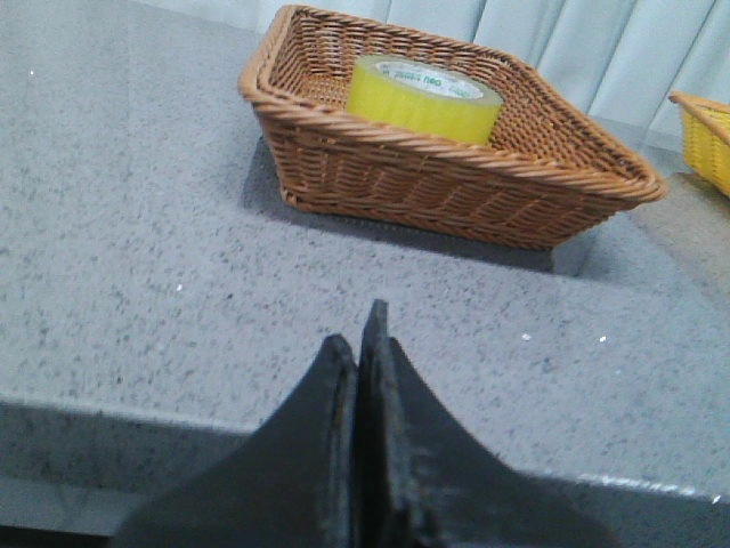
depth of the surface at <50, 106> Approximately 36.6 cm
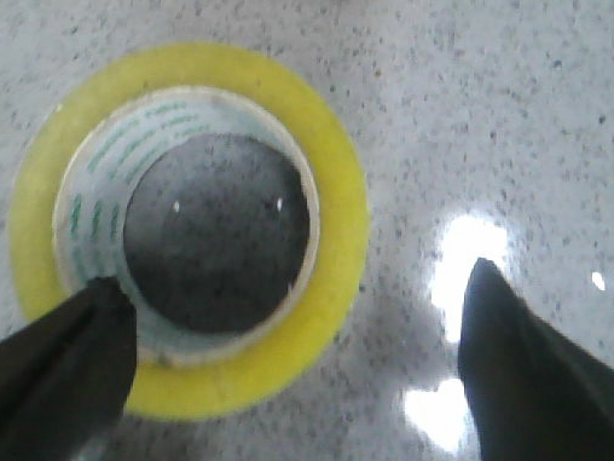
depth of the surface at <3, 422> Approximately 7.3 cm
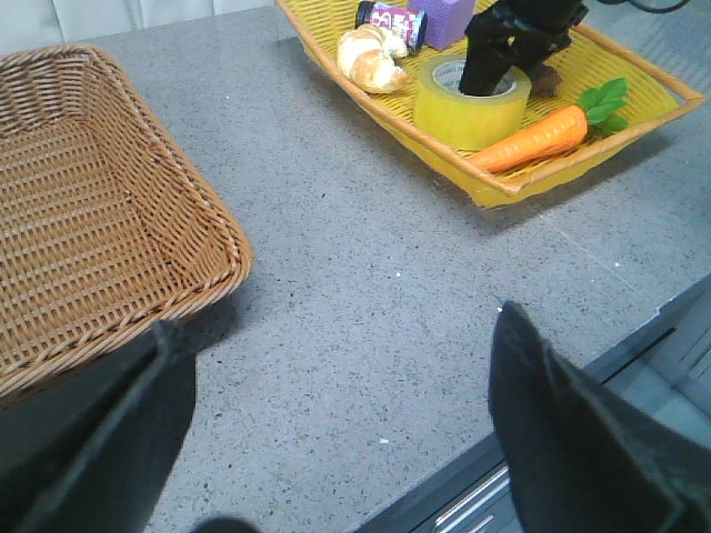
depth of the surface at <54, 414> Approximately 7.4 cm
